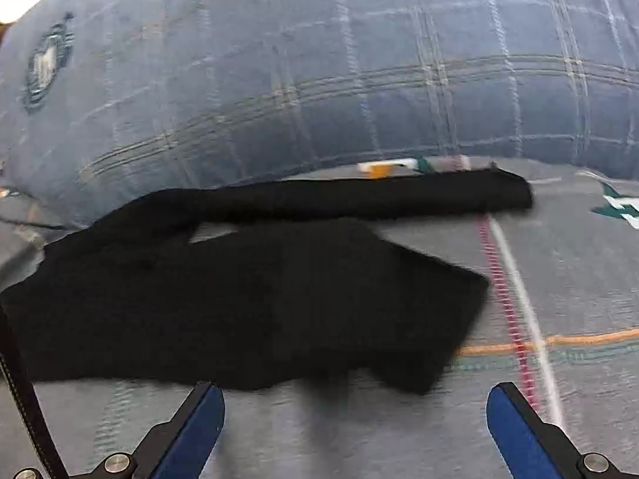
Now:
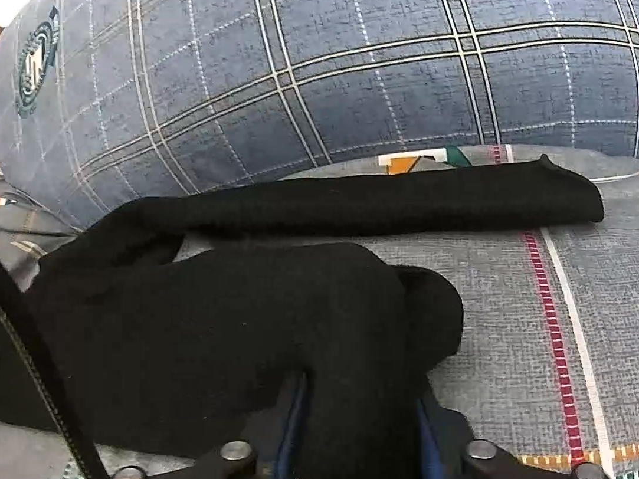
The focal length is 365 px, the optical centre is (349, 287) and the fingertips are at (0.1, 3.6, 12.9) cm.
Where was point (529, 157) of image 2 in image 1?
[482, 166]
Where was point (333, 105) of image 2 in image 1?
[324, 121]
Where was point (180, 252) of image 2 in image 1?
[197, 235]
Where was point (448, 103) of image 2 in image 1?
[418, 122]
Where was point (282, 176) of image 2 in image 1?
[280, 178]
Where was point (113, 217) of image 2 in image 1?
[137, 206]
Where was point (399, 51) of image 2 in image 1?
[381, 79]
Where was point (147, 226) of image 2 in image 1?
[188, 209]
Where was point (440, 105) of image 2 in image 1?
[411, 124]
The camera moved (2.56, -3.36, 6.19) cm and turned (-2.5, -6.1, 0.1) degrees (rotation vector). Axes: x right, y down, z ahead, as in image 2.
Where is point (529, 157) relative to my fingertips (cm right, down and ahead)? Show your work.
Match in image 1: (482, 166)
Lens distortion: too large to triangulate
Depth by eye ≈ 24.9 cm
Right of the camera ≈ 14.2 cm
Down from the camera ≈ -10.2 cm
From the fingertips = (right, down, depth) − fingertips = (14.2, -10.2, 24.9) − (0.1, 3.6, 12.9) = (14.1, -13.8, 12.0) cm
Would closing now pinch that exact spot? no
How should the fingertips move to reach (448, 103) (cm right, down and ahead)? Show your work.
Match in image 1: (418, 122)
Lens distortion: too large to triangulate
Depth by eye ≈ 26.3 cm
Right of the camera ≈ 8.2 cm
Down from the camera ≈ -15.0 cm
From the fingertips = (right, down, depth) − fingertips = (8.2, -15.0, 26.3) − (0.1, 3.6, 12.9) = (8.1, -18.6, 13.4) cm
Would closing now pinch that exact spot? no
